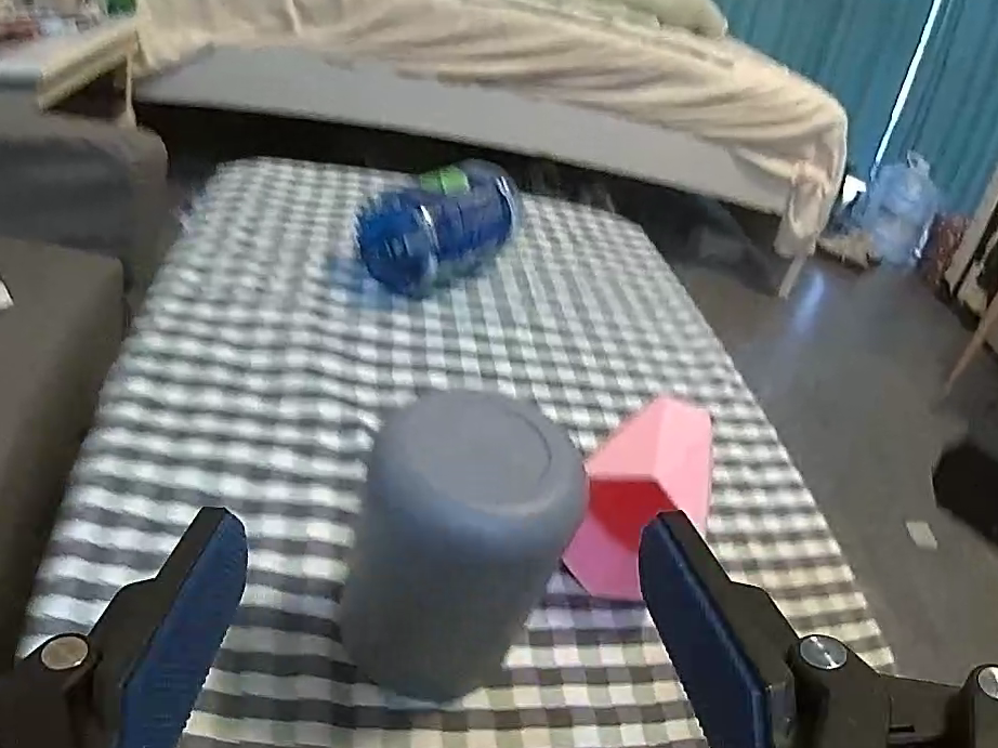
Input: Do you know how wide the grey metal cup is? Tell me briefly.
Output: In reality, the grey metal cup is 6.0 centimeters wide.
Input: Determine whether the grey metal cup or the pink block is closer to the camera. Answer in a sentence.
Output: Comparing the grey metal cup with the pink block, the nearer to the camera is the grey metal cup.
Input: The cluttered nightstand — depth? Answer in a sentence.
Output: The cluttered nightstand has a depth from the camera of 97.6 centimeters.
